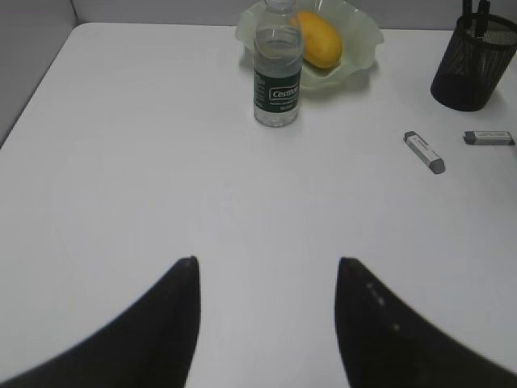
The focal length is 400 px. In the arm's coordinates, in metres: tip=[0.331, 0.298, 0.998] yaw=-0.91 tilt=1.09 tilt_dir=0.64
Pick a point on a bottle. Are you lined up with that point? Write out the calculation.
Bottle: at (279, 40)
Going straight down, the gripper lands: below the picture
Gap right in the picture ≈ 0.022 m
Gap up in the picture ≈ 0.350 m
Picture right, in the arm's axes = (cos(yaw), sin(yaw)) = (cos(-0.91), sin(-0.91)) = (0.614, -0.790)
Picture up, in the arm's axes = (-sin(yaw), cos(yaw)) = (0.790, 0.614)
Move = gap right * picture right + gap up * picture up = 0.022 * (0.614, -0.790) + 0.350 * (0.790, 0.614) = (0.290, 0.198) m
Goal = tip + move = (0.331, 0.298) + (0.290, 0.198) = (0.621, 0.496) m
Length of the move = sqrt(0.290^2 + 0.198^2) = 0.351 m
Lined up (within 0.02 m)? 0.351 >= 0.02, so no
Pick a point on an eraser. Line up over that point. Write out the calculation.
Eraser: at (433, 161)
Going straight down, the gripper lands: below the picture
Gap right in the picture ≈ 0.211 m
Gap up in the picture ≈ 0.273 m
Picture right, in the arm's axes = (cos(yaw), sin(yaw)) = (cos(-0.91), sin(-0.91)) = (0.614, -0.790)
Picture up, in the arm's axes = (-sin(yaw), cos(yaw)) = (0.790, 0.614)
Move = gap right * picture right + gap up * picture up = 0.211 * (0.614, -0.790) + 0.273 * (0.790, 0.614) = (0.345, 0.001) m
Goal = tip + move = (0.331, 0.298) + (0.345, 0.001) = (0.676, 0.299) m
Length of the move = sqrt(0.345^2 + 0.001^2) = 0.345 m
Lined up before moving (within 0.02 m)? 0.345 >= 0.02, so no
